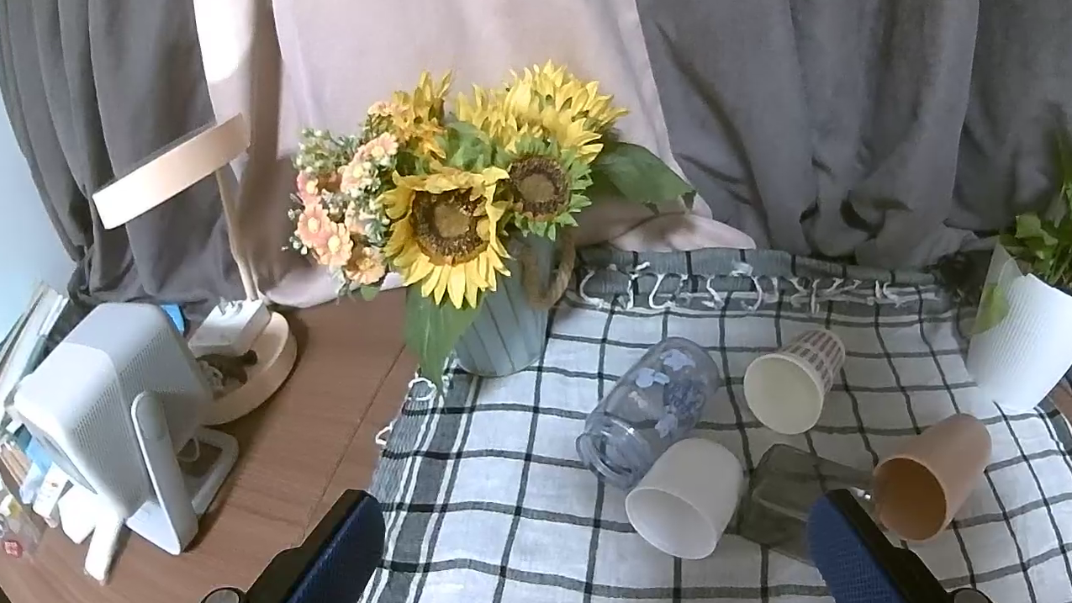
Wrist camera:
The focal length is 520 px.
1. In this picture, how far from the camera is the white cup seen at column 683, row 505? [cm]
About 30.6 cm.
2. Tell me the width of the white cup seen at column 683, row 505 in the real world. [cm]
That'd be about 6.2 cm.
